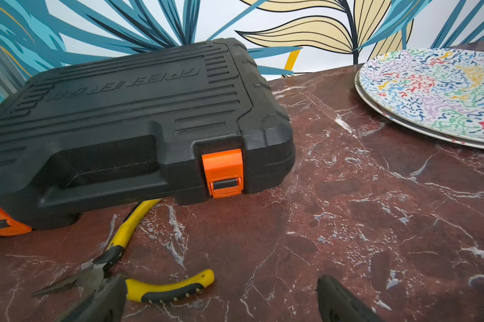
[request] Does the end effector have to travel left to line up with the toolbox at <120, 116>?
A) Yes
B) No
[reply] A
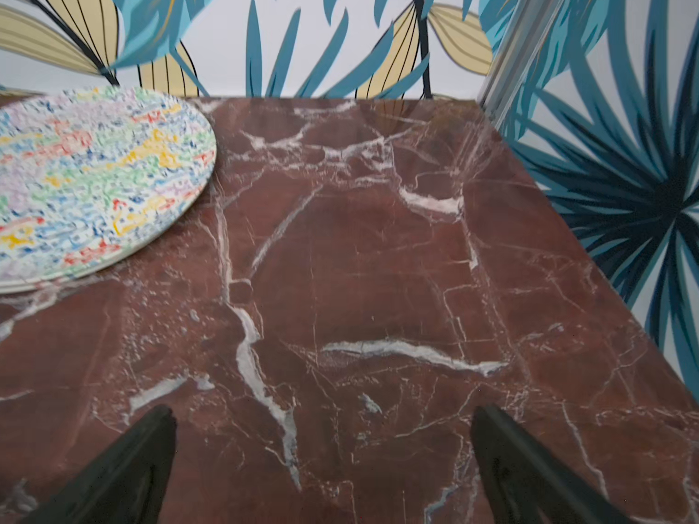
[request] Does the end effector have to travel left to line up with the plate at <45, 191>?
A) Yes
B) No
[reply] A
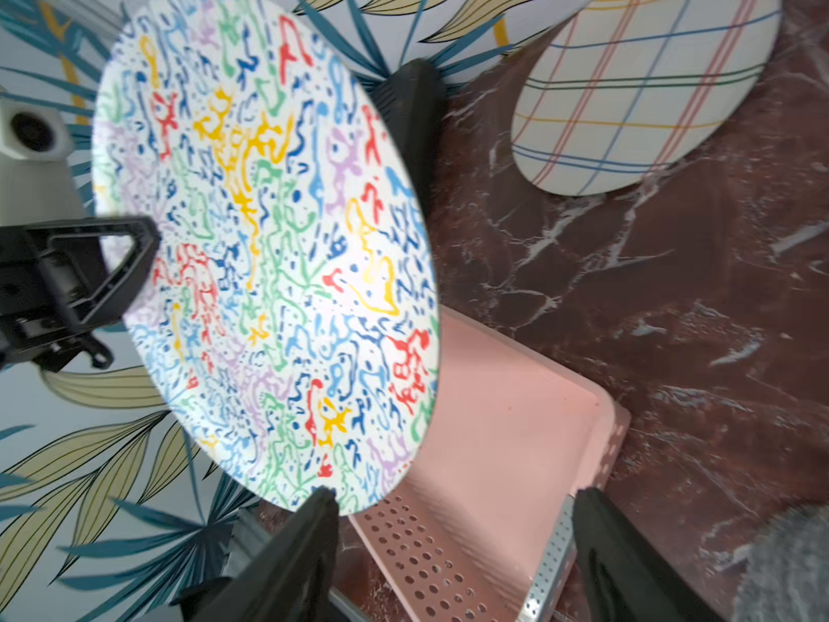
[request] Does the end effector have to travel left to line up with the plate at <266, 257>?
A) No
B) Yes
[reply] B
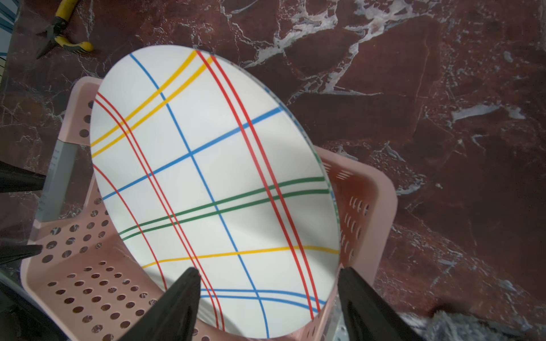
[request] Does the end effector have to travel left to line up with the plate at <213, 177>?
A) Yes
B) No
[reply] A
